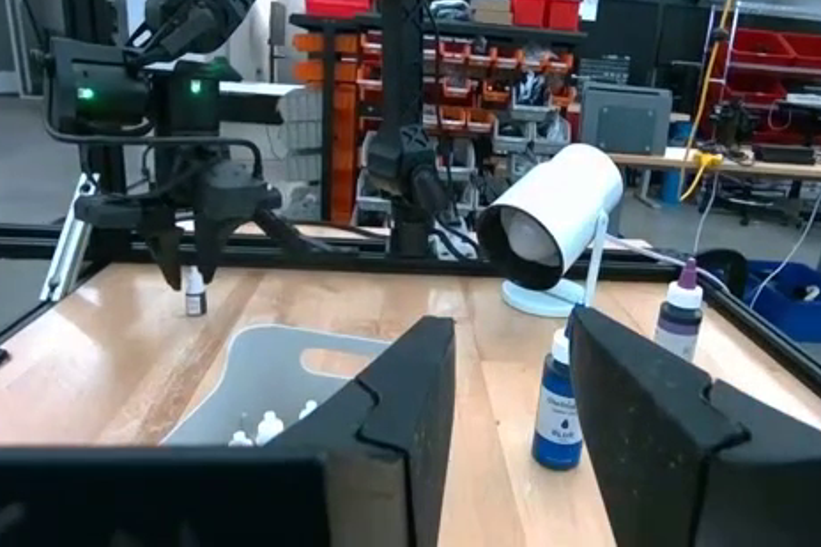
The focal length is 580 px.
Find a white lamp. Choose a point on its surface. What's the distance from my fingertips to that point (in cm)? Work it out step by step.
Where the fingertips would meet: at (513, 328), depth ≈ 10.9 cm
White lamp: at (544, 222), depth ≈ 52.9 cm
Ahead = object depth - fingertip depth = 52.9 - 10.9 = 42.0 cm
Right of the fingertips ≈ 6.8 cm
Down from the fingertips ≈ -2.6 cm
Straight-line distance = √(ahead² + right² + down²) = √(42.0² + 6.8² + (-2.6)²) = 42.6 cm
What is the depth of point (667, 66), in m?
3.495
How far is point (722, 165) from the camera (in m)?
2.082
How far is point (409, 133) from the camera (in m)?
0.653
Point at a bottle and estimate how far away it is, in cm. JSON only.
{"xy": [558, 441], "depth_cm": 37.1}
